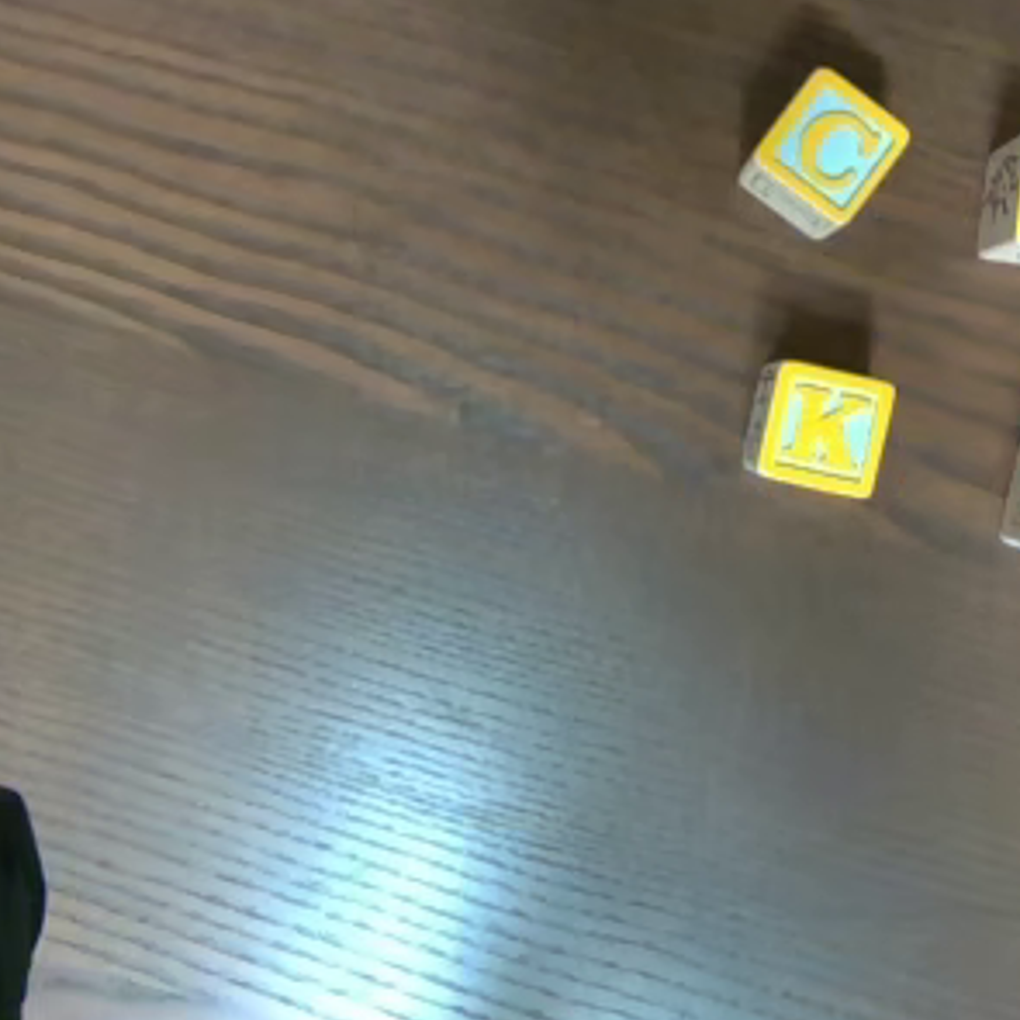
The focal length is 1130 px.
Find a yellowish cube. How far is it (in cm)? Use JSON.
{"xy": [817, 437], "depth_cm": 28.6}
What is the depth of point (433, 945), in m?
0.324
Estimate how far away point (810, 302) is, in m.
0.315
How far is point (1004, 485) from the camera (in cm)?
31.7
